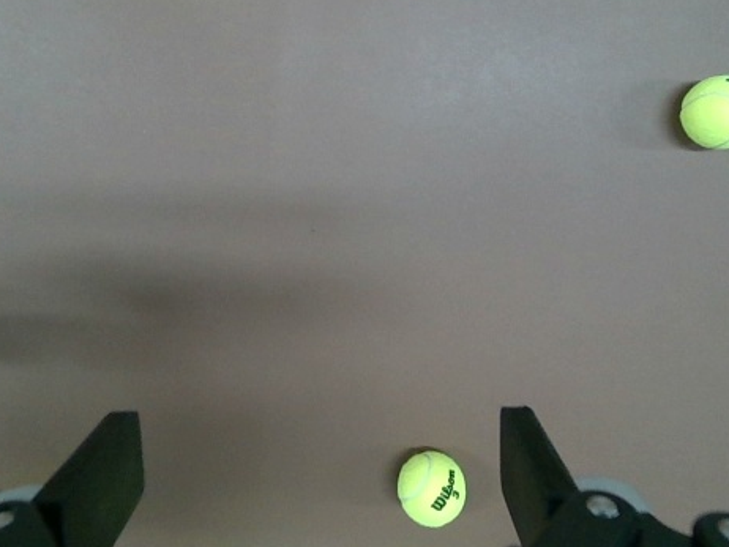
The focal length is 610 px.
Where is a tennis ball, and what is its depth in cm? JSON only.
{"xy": [725, 106], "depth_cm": 53.0}
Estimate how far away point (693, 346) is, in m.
0.614
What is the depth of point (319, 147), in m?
0.605
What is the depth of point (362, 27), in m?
0.589
